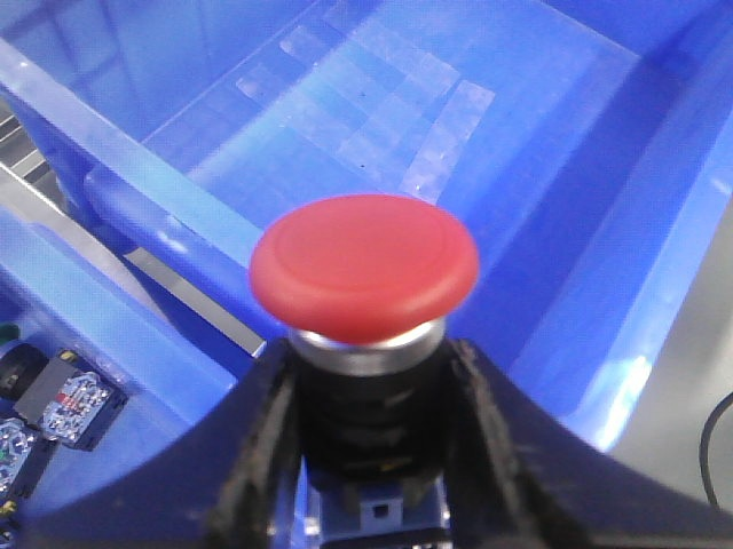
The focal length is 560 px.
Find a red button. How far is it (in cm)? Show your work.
Location: (355, 269)
Endpoints: (250, 269), (478, 269)
Span in pixels = 478 - 250 = 228 px
True span: about 3.9 cm
Distance = focal length * true span / span in pixels = 560 * 3.9 / 228 = 9.6 cm
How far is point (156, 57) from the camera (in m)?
0.365
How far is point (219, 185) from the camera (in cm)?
39.7
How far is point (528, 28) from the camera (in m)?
0.511
